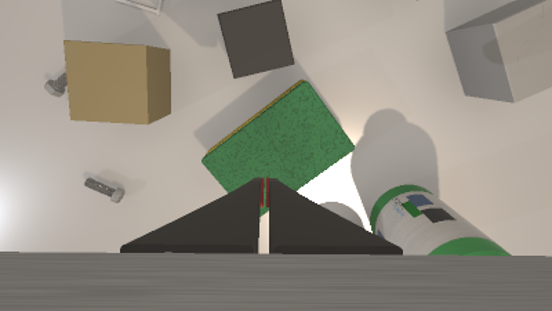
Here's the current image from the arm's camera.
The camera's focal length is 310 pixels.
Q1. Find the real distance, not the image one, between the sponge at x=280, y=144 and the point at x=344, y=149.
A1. ~4.8 centimetres

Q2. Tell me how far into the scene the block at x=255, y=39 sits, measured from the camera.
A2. ~19.8 centimetres

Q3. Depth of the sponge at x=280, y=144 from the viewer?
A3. ~23.3 centimetres

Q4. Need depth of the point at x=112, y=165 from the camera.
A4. ~26.4 centimetres

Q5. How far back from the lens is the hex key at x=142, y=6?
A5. ~22.6 centimetres

